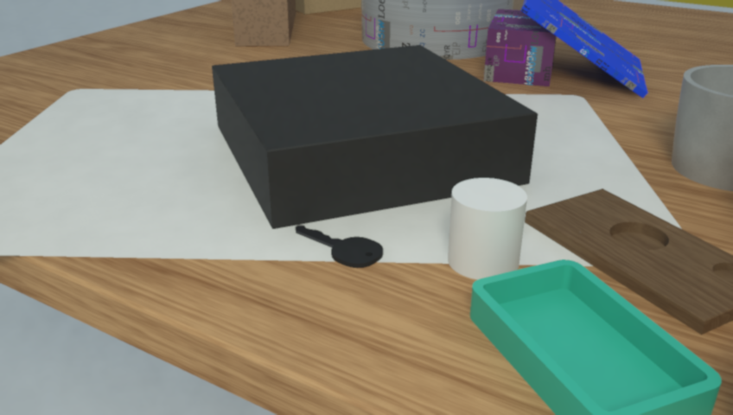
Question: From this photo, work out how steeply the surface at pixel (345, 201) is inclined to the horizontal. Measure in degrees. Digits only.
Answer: 90

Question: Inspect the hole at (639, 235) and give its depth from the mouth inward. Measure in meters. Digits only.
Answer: 0.007

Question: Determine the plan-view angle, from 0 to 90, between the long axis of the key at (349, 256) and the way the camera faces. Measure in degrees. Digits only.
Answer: 53

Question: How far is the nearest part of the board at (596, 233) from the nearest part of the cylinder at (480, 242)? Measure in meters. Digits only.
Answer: 0.029

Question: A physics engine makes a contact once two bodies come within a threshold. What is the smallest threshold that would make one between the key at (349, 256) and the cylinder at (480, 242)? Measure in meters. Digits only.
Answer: 0.035

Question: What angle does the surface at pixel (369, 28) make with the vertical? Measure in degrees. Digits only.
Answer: 1

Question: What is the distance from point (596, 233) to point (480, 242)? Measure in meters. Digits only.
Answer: 0.079

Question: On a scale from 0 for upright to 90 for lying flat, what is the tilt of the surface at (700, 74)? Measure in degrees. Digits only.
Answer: 2

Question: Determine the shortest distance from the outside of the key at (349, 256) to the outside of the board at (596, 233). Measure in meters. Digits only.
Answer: 0.091

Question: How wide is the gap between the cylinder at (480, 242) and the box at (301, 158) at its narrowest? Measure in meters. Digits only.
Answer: 0.053

